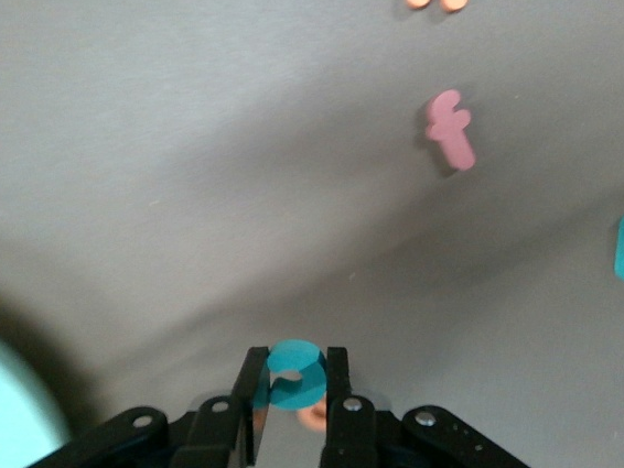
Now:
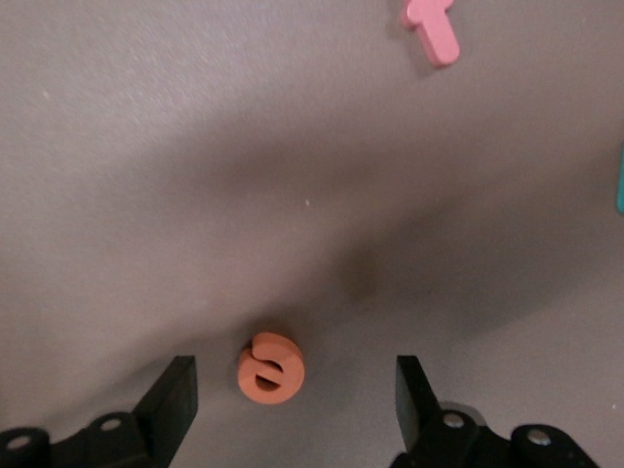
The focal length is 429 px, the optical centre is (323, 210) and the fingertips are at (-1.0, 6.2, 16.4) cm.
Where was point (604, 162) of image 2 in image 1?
[602, 237]
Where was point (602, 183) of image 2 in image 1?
[600, 254]
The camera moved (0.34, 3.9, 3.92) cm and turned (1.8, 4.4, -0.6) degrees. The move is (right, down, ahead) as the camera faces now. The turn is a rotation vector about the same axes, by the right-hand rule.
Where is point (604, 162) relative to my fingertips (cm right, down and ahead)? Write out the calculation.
Match in image 1: (602, 237)
Lens distortion: small
With the camera's turn undone = (602, 237) rotated by (-1.8, -4.4, 0.6) degrees = (558, 252)
Parallax in y = 252 − 162 = 90 px
Pixels from centre = 252 − 210 = 42 px
Depth = (focal length × move down − pixels from centre × move ahead) / parallax = (429 × 3.9 − 42 × 3.92) / 90 = (1673.1 − 164.64) / 90 = 1508.46 / 90 = 16.8 cm
Right of the camera ≈ 11.2 cm
Down from the camera ≈ -1.9 cm
From the fingertips = (right, down, depth) − fingertips = (11.2, -1.9, 16.8) − (-1.0, 6.2, 16.4) = (12.2, -8.1, 0.4) cm
Is that point where the fingertips would close? no
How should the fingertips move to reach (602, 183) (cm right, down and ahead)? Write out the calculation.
Match in image 1: (600, 254)
Lens distortion: small
With the camera's turn undone = (600, 254) rotated by (-1.8, -4.4, 0.6) degrees = (556, 268)
Parallax in y = 268 − 183 = 85 px
Pixels from centre = 268 − 210 = 58 px
Depth = (focal length × move down − pixels from centre × move ahead) / parallax = (429 × 3.9 − 58 × 3.92) / 85 = (1673.1 − 227.36) / 85 = 1445.74 / 85 = 17.0 cm
Right of the camera = (x − centre x) × depth / focal length = (602 − 323) × 17.0 / 429 = 11.1 cm
Down from the camera = (y − centre y) × depth / focal length = (183 − 210) × 17.0 / 429 = -1.1 cm
From the fingertips = (right, down, depth) − fingertips = (11.1, -1.1, 17.0) − (-1.0, 6.2, 16.4) = (12.1, -7.3, 0.6) cm
Is that point where the fingertips would close? no
